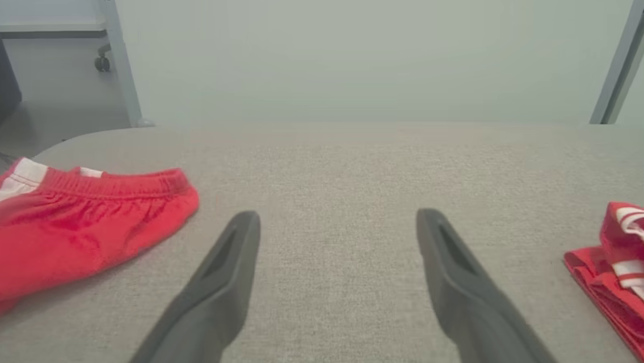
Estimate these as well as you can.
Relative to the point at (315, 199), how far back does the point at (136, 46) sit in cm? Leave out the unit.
42.7
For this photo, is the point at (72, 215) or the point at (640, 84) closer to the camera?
point at (72, 215)
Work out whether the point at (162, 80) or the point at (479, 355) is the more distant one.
point at (162, 80)
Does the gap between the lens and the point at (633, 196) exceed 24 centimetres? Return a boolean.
true
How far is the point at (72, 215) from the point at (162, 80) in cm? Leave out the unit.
58.2
